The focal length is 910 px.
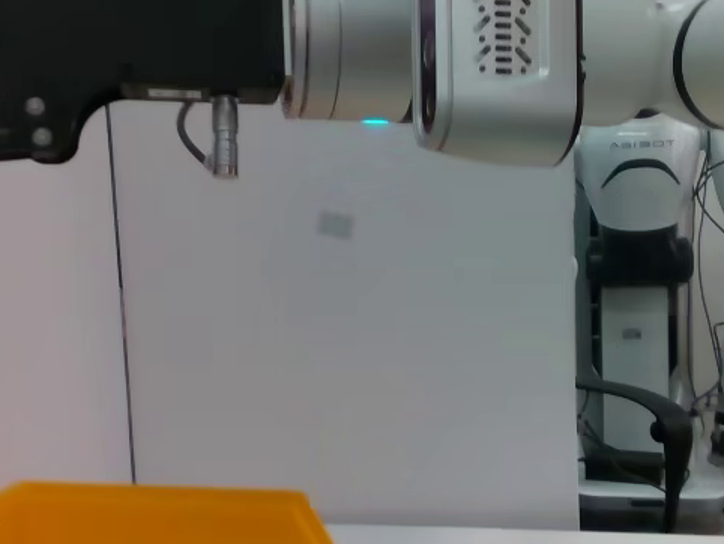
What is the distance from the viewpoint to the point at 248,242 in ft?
2.592

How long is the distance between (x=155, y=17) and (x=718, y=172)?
6.649ft

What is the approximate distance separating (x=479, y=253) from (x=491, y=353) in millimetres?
87

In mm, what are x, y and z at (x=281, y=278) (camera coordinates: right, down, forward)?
(-69, 6, 790)

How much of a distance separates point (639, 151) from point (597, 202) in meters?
0.177

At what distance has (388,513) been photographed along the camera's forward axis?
804 mm

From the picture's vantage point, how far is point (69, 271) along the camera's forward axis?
742mm

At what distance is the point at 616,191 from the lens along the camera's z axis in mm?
2202

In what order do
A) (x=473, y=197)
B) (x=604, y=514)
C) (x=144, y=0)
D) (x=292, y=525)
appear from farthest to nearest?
(x=604, y=514) → (x=473, y=197) → (x=292, y=525) → (x=144, y=0)

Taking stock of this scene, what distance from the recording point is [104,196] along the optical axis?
79.0 cm

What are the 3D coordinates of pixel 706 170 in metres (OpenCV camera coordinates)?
(0.822, -0.242, 2.175)

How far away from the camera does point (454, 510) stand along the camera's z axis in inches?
31.30

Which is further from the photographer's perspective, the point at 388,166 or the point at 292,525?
the point at 388,166

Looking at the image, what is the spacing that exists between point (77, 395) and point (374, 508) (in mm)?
270

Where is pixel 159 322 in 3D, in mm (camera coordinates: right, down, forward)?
(-177, 44, 811)

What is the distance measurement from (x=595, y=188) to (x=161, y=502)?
1874 mm

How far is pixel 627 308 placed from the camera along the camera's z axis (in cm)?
240.6

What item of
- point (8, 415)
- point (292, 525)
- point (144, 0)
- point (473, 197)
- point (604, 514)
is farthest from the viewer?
point (604, 514)

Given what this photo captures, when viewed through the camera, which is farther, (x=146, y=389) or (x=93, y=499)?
(x=146, y=389)

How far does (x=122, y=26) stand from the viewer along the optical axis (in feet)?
1.129

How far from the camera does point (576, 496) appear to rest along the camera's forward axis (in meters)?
0.778

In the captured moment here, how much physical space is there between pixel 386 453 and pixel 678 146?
1.575 m

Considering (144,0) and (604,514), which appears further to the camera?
(604,514)
